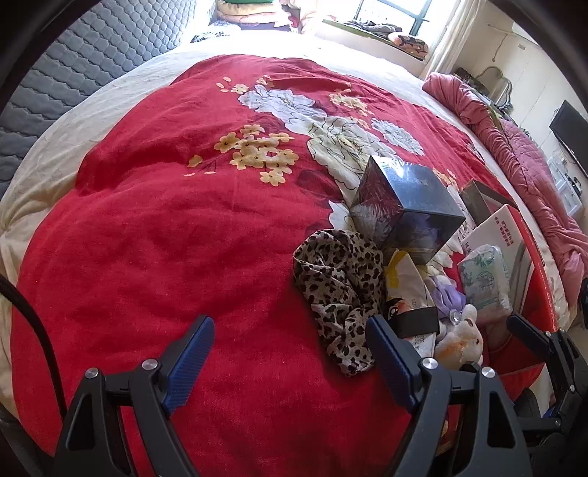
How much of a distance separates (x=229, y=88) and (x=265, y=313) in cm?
36.8

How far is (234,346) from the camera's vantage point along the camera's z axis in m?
0.133

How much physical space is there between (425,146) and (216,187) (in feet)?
1.307

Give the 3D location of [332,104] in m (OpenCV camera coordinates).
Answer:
(0.074, -0.276, 0.338)

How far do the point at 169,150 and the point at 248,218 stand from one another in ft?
0.435

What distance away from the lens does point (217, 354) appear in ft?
0.417

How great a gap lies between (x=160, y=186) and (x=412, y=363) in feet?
0.695

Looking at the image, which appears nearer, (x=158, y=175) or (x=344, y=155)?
(x=158, y=175)

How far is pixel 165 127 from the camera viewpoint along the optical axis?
0.204 m

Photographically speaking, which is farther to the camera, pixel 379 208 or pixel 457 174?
pixel 457 174

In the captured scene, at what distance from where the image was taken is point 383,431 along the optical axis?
115 mm

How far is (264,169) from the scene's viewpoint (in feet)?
0.691

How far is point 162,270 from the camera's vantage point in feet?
0.459

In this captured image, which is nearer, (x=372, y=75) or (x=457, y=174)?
(x=457, y=174)

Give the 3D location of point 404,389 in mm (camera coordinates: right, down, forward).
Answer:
(40, 47, 62)

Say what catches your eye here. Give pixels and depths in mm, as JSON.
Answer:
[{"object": "leopard-print cloth", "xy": [338, 279], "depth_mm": 153}]

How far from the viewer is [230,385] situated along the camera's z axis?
117mm

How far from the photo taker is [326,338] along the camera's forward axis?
0.141 m
